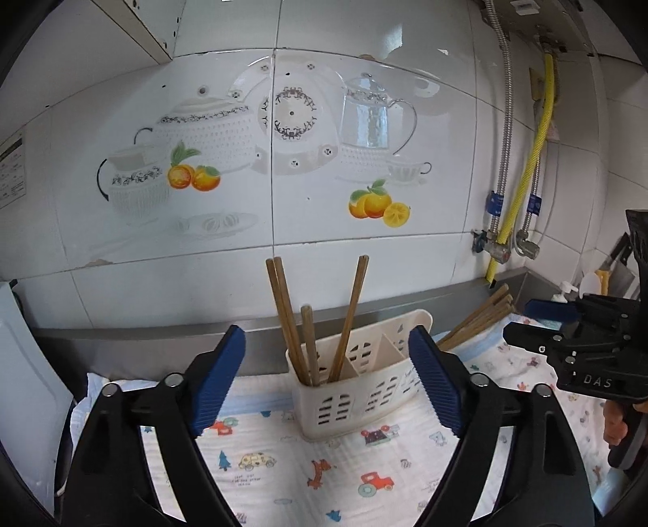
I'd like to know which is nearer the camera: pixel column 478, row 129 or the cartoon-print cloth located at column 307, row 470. cartoon-print cloth located at column 307, row 470
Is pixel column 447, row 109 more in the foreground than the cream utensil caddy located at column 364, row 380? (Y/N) N
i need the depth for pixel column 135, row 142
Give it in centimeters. 20.2
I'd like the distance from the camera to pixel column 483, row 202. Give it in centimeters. 39.7
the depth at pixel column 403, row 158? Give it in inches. 12.5
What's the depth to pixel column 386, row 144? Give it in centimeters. 30.1
